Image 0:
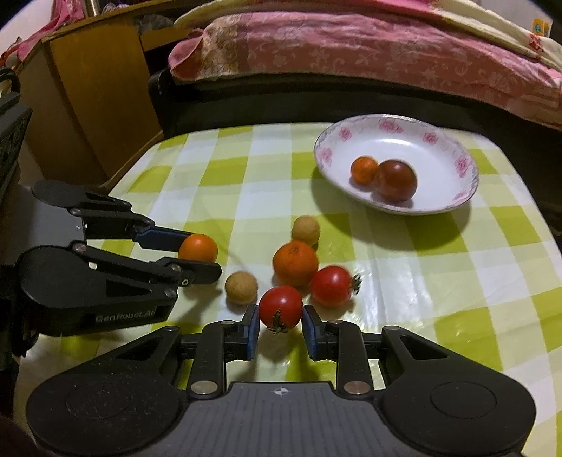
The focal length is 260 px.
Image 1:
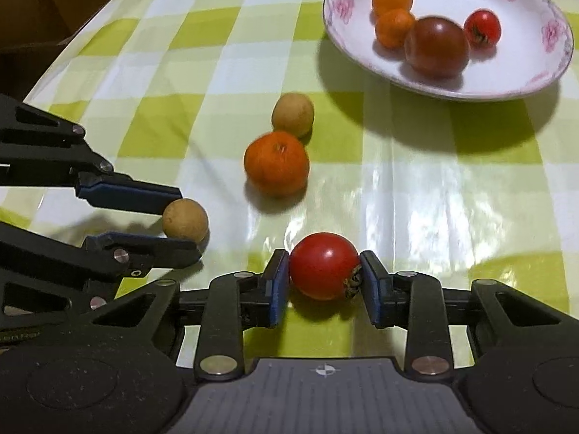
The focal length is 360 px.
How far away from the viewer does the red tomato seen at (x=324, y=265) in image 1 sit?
The red tomato seen at (x=324, y=265) in image 1 sits about 0.134 meters away.
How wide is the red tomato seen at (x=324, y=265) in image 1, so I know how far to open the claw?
Around 0.025 meters across.
